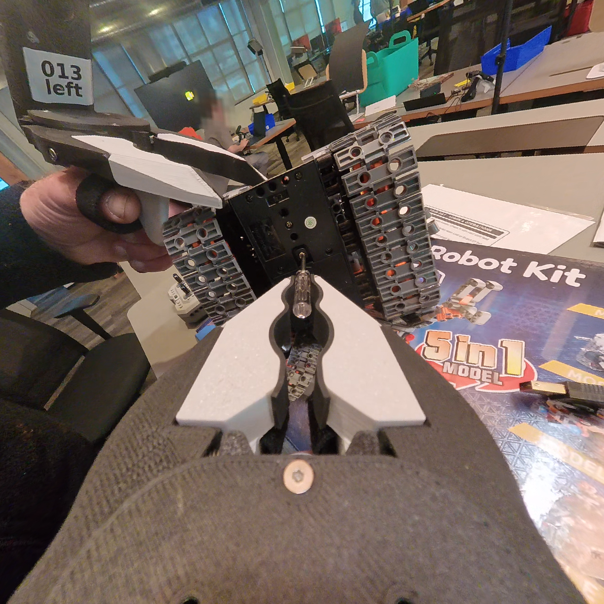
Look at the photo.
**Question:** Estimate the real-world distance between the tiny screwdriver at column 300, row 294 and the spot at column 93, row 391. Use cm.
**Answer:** Somewhere around 138.5 centimeters.

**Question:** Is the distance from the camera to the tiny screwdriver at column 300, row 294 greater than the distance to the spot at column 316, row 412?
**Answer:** Yes

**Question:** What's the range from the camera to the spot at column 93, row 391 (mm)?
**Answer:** Looks like 1098 millimeters.

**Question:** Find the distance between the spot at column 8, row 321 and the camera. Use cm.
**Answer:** The camera is 108.2 centimeters from the spot at column 8, row 321.

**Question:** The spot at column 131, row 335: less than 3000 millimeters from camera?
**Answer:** Yes

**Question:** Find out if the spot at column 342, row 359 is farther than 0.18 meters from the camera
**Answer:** No

